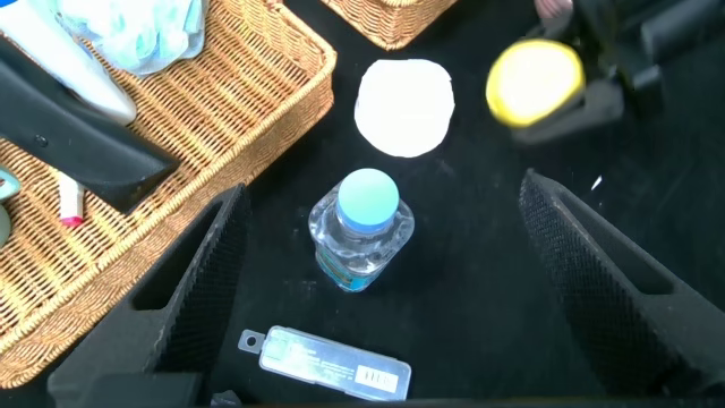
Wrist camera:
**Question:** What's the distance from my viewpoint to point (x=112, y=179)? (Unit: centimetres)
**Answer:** The camera is 28.8 centimetres from point (x=112, y=179).

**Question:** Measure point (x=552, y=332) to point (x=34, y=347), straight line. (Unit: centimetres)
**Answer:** ~42.2 centimetres

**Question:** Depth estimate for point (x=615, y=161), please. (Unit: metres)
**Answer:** Roughly 0.398 metres from the viewpoint.

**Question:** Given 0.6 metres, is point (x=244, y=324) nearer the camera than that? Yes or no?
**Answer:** Yes.

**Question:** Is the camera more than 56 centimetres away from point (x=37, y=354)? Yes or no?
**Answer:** No.

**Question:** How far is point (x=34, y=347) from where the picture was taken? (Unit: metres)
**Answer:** 0.269 metres from the camera.

